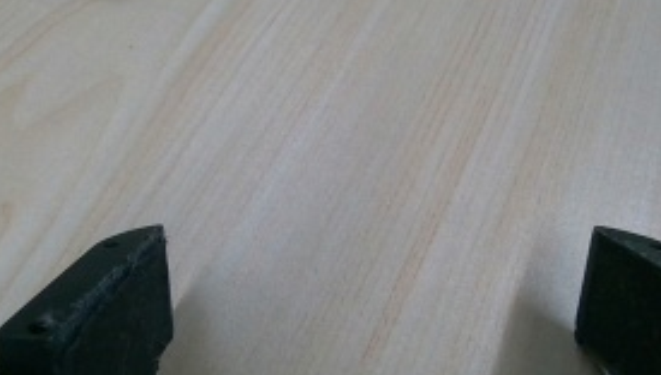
- I want to know how far the spot at pixel (x=296, y=234) is from the camera. No need to be exact.
- About 11 cm
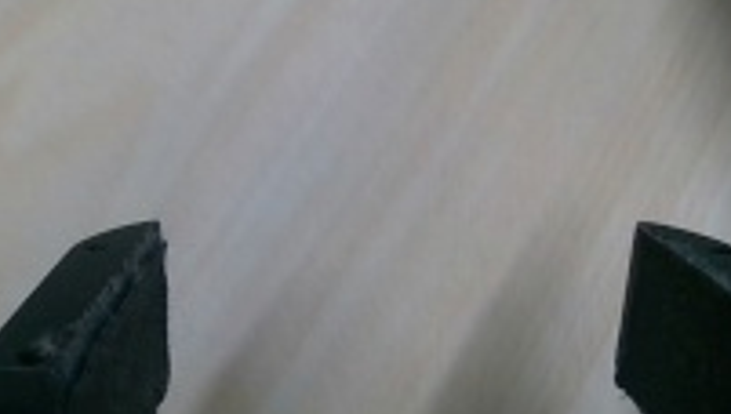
- I want to know how far the spot at pixel (x=289, y=30) is from the camera. No need to be exact.
- About 15 cm
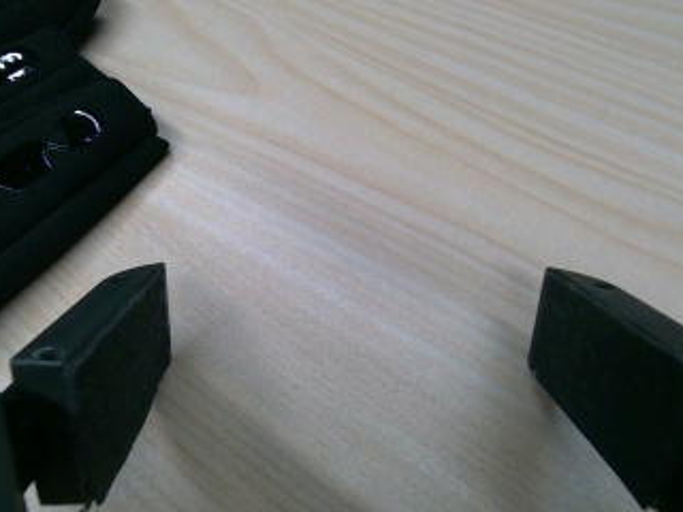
- I want to know how far the spot at pixel (x=617, y=400) is from the camera. No need to be exact.
- About 7 cm
